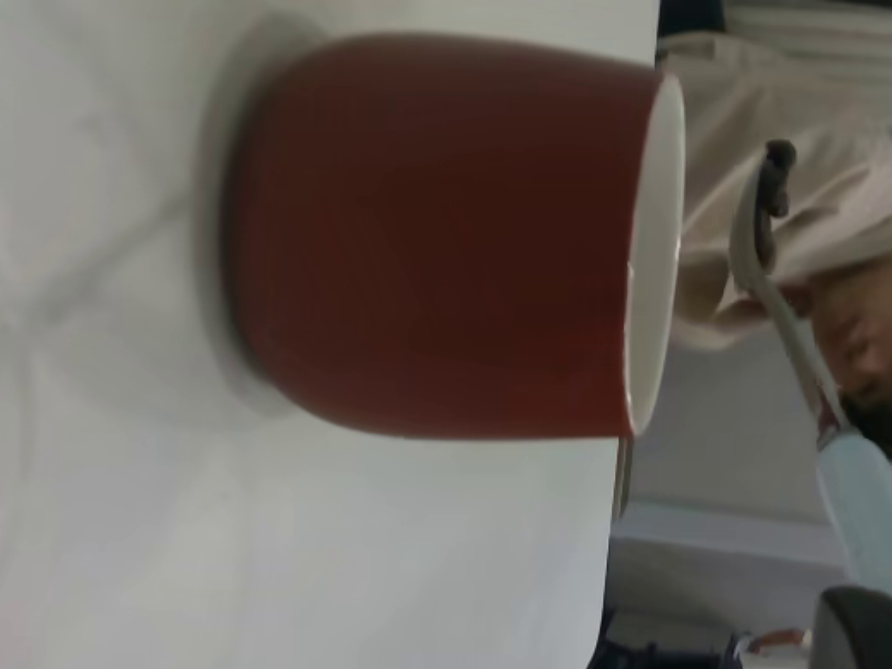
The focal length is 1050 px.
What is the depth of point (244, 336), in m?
0.231
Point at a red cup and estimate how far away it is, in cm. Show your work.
Pixel: (454, 207)
Edges: (438, 438), (464, 38)
Size in the image = √((464 - 438)² + (438 - 38)²) = 401 px
Physical size ≈ 8.4 cm
Depth = focal length · physical size / size in the image = 1050 · 8.4 / 401 = 22.0 cm
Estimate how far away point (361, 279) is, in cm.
20.8
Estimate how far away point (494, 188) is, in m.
0.200
